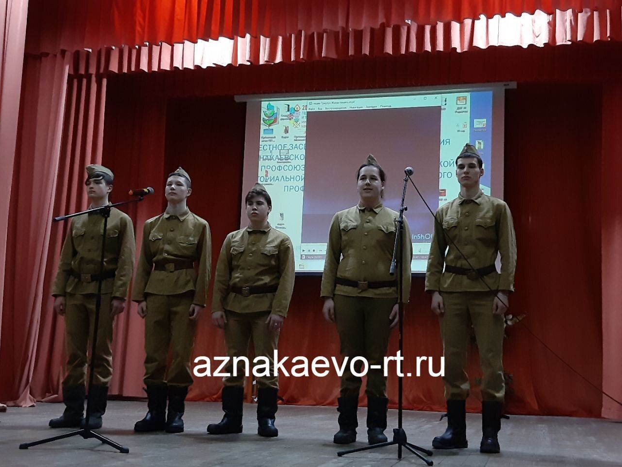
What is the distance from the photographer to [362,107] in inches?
242

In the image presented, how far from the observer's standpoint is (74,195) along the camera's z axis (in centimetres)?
598

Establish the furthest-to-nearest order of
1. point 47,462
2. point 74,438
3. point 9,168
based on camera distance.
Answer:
point 9,168 > point 74,438 > point 47,462

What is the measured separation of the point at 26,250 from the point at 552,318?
14.0ft

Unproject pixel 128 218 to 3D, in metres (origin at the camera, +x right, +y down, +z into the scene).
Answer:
(-1.04, -0.09, 4.00)

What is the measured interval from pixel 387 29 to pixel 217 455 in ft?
12.0

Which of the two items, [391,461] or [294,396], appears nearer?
[391,461]

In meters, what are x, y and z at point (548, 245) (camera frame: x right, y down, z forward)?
(1.97, 0.10, 5.77)

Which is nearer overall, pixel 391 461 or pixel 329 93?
pixel 391 461

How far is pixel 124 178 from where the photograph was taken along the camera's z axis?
657cm

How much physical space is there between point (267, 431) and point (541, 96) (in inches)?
151

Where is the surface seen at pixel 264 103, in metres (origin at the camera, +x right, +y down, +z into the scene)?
(-0.43, -1.19, 6.37)

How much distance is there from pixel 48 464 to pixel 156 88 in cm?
457

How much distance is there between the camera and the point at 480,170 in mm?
3440

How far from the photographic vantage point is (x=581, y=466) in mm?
2938

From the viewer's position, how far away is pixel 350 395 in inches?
136

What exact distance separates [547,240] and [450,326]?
2.78 metres

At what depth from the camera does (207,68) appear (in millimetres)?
6242

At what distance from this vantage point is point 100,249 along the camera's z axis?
389cm

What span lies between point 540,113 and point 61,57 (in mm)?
4062

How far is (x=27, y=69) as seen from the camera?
584 cm

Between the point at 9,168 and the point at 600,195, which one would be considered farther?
the point at 600,195

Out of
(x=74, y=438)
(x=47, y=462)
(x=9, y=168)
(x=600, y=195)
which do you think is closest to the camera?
(x=47, y=462)
